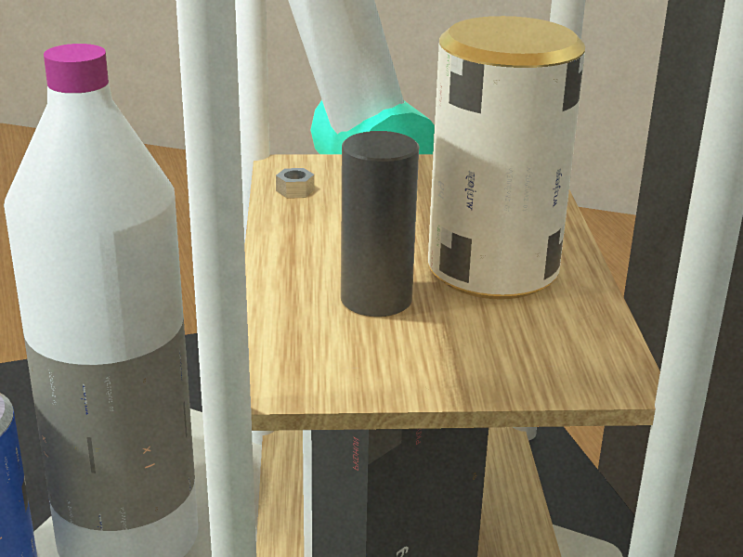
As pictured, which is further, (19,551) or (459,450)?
(19,551)

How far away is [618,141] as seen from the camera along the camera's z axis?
9.128 feet

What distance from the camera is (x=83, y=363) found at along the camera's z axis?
59.2cm

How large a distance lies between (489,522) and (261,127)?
0.285 m

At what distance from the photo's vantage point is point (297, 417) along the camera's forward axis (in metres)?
0.455

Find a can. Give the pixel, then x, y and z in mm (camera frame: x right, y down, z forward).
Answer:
(502, 153), at (59, -56, 499)

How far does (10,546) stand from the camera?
628 mm

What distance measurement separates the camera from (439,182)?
0.527 m

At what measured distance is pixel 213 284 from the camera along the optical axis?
1.354ft

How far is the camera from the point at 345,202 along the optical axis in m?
0.503

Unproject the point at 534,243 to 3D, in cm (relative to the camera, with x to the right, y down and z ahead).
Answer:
(7.6, -1.6, 52.4)

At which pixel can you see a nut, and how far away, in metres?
(294,183), 0.631 metres

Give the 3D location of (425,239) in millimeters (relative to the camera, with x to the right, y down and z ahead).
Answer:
(29, -20, 593)

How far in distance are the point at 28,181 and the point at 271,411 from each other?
0.653 feet

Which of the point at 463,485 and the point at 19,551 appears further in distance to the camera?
the point at 19,551

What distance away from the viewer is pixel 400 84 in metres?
2.885

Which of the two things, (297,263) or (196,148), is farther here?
(297,263)

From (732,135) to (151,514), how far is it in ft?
1.339

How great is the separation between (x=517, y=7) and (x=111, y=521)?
2.264 metres
